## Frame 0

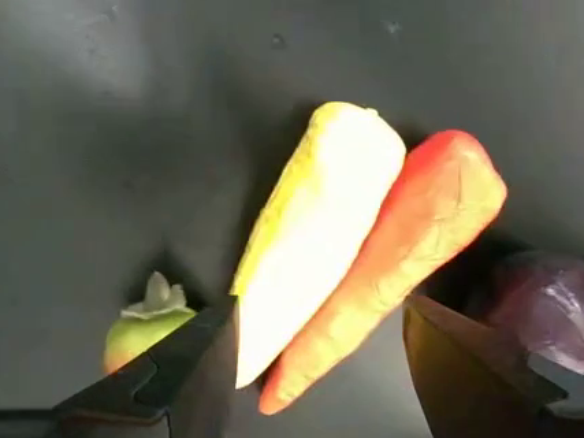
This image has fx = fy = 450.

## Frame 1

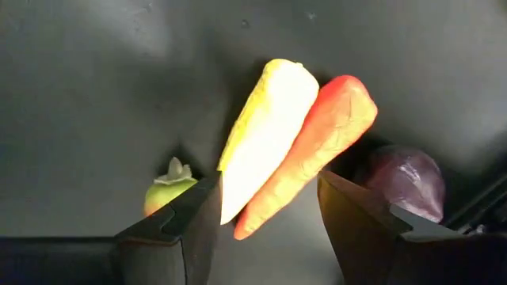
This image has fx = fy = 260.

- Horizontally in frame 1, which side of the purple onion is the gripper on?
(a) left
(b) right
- (a) left
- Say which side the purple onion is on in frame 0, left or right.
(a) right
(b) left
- (a) right
